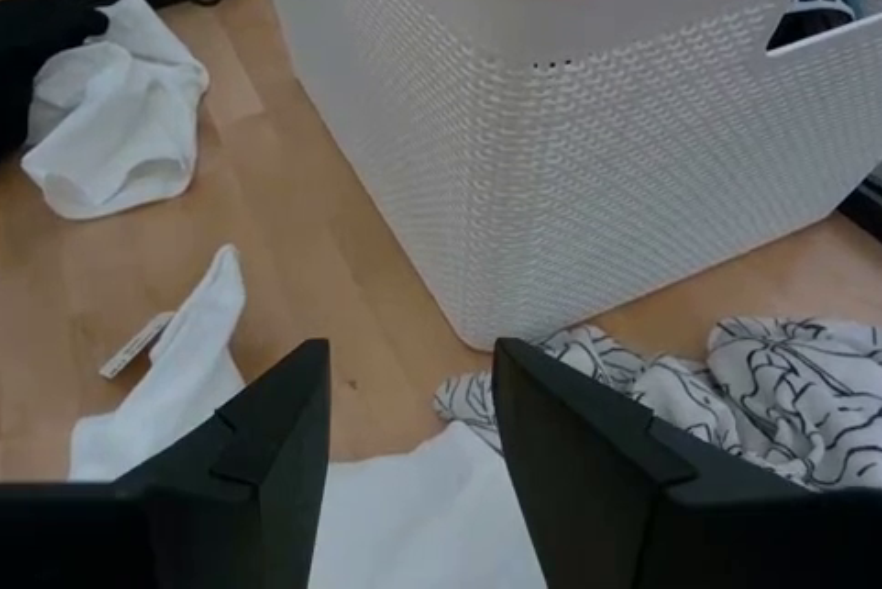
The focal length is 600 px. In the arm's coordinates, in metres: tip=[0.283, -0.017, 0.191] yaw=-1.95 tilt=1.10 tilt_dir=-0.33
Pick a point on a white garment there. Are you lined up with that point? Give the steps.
White garment there: at (420, 527)
Spot straight below the gripper: below the picture
Offset right in the picture: about -0.001 m
Offset up in the picture: about 0.027 m
Picture right, in the arm's axes = (cos(yaw), sin(yaw)) = (cos(-1.95), sin(-1.95)) = (-0.370, -0.929)
Picture up, in the arm's axes = (-sin(yaw), cos(yaw)) = (0.929, -0.370)
Move = offset right * picture right + offset up * picture up = -0.001 * (-0.370, -0.929) + 0.027 * (0.929, -0.370) = (0.025, -0.009) m
Target = tip + move = (0.283, -0.017) + (0.025, -0.009) = (0.308, -0.026) m
Length of the move = sqrt(0.025^2 + (-0.009)^2) = 0.027 m
Lined up (within 0.02 m)? 0.027 >= 0.02, so no
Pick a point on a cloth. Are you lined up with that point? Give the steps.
Cloth: at (107, 164)
Spot straight below the gripper: below the picture
Offset right in the picture: about -0.219 m
Offset up in the picture: about 0.292 m
Picture right, in the arm's axes = (cos(yaw), sin(yaw)) = (cos(-1.95), sin(-1.95)) = (-0.370, -0.929)
Picture up, in the arm's axes = (-sin(yaw), cos(yaw)) = (0.929, -0.370)
Move = offset right * picture right + offset up * picture up = -0.219 * (-0.370, -0.929) + 0.292 * (0.929, -0.370) = (0.352, 0.095) m
Target = tip + move = (0.283, -0.017) + (0.352, 0.095) = (0.635, 0.078) m
Length of the move = sqrt(0.352^2 + 0.095^2) = 0.365 m
Lined up (within 0.02 m)? 0.365 >= 0.02, so no
